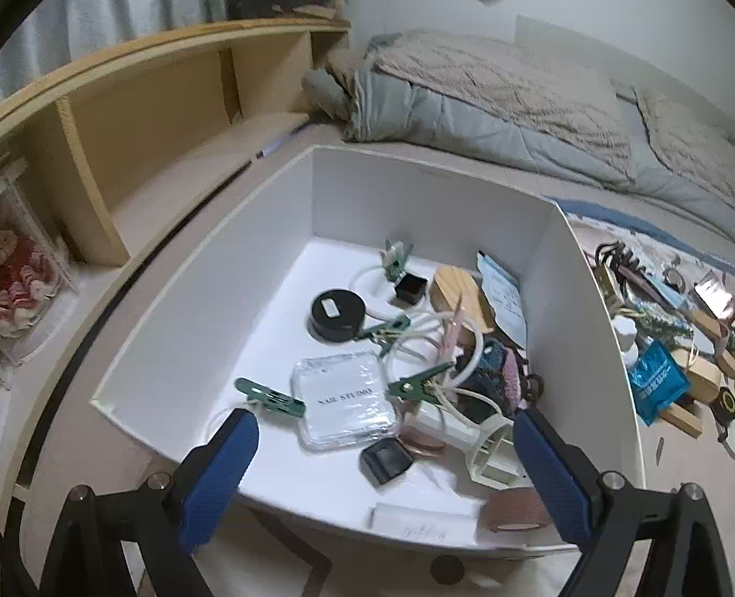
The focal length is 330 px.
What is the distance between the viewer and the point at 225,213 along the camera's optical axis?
0.47 m

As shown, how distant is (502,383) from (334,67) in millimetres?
823

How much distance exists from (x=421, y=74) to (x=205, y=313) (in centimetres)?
69.6

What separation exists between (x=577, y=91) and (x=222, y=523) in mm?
1064

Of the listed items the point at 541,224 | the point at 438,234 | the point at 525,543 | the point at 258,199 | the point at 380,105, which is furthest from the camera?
the point at 380,105

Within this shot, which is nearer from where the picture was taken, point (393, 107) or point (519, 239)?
point (519, 239)

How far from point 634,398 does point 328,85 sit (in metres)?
0.86

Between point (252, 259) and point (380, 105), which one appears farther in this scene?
point (380, 105)

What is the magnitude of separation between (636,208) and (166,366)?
0.89 meters

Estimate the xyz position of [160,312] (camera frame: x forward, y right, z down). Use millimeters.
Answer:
(150, -111, 6)

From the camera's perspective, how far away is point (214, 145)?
2.200 feet

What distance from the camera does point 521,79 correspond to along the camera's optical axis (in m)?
0.61

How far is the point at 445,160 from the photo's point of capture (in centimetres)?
63.9

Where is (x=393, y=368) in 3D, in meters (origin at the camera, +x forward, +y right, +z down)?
(0.264, 0.021, 0.058)

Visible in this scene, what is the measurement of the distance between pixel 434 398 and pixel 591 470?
149mm

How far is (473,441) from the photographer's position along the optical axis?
19.1cm

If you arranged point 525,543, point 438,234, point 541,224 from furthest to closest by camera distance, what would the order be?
point 438,234
point 541,224
point 525,543

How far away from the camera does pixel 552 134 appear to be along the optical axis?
60.9 centimetres

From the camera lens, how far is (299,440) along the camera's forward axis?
215mm

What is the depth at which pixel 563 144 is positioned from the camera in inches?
23.81

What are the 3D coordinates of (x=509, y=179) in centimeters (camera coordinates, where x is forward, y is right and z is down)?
(59.2, 28.7, -24.8)

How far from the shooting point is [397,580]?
0.487ft

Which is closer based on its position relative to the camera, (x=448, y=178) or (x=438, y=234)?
(x=448, y=178)
